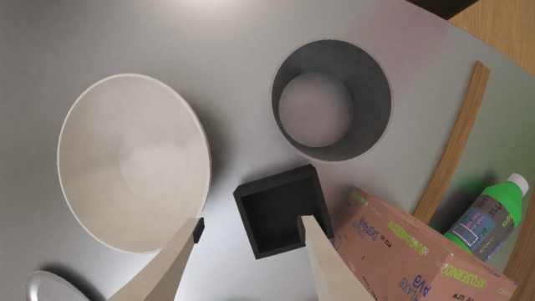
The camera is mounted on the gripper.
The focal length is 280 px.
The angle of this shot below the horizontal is 86°.
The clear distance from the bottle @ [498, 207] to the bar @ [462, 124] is 0.020 m.
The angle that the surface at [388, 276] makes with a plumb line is 0°.
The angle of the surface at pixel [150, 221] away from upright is 41°.
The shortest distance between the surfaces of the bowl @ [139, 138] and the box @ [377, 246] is 0.120 m.
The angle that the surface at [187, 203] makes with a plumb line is 41°.
